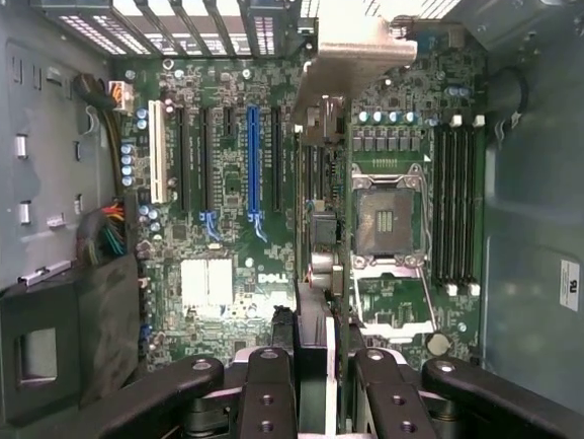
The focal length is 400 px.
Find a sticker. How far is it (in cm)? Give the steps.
Pixel: (570, 272)
Edges: (569, 262), (569, 308)
Size in the image = 308 − 262 = 46 px
Real size ≈ 3.0 cm
Depth = focal length × real size / size in the image = 400 × 3.0 / 46 = 26.1 cm
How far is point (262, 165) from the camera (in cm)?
34.9
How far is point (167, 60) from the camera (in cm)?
34.2
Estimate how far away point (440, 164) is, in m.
0.353
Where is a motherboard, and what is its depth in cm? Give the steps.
Pixel: (250, 210)
Edges: (139, 214), (482, 197)
Size in the image = √((482 − 139)² + (214 − 197)²) = 343 px
Real size ≈ 30.4 cm
Depth = focal length × real size / size in the image = 400 × 30.4 / 343 = 35.5 cm
